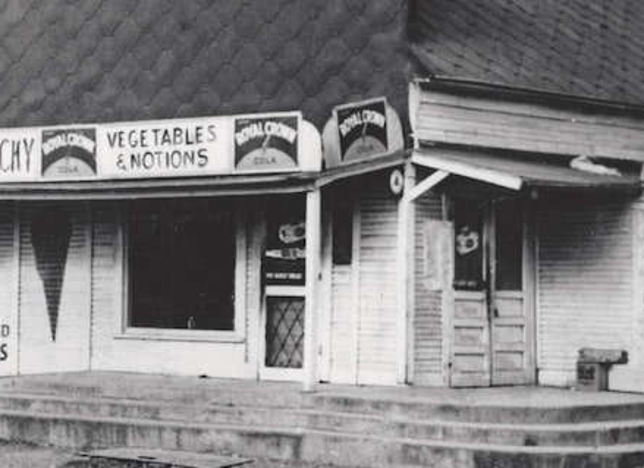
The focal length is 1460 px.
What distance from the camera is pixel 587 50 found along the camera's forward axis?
18211 mm

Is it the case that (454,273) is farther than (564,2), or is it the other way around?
(564,2)

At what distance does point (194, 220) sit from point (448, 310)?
3314mm

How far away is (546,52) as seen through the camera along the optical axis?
17528 millimetres

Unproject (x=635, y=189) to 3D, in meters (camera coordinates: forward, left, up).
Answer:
(15.39, -3.25, 0.46)

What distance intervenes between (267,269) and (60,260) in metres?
2.87

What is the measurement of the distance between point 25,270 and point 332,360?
436 cm

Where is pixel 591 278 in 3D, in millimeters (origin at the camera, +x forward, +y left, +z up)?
(16181, -2936, -476)

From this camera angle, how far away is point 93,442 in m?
14.7

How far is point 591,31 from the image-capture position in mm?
18870

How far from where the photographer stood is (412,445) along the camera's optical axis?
13.1 meters

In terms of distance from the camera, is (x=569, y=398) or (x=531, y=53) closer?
(x=569, y=398)

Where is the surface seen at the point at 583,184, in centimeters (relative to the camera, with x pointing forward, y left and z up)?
(1483, -261, 50)

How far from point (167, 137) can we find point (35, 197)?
186 cm

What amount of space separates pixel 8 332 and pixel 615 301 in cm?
731

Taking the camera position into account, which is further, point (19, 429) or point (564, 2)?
point (564, 2)

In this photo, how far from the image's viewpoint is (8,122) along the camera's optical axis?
18319mm

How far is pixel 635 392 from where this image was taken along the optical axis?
15187mm

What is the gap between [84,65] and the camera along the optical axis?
17.9 metres

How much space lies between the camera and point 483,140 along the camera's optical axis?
52.7 feet

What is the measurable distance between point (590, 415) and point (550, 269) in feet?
10.5
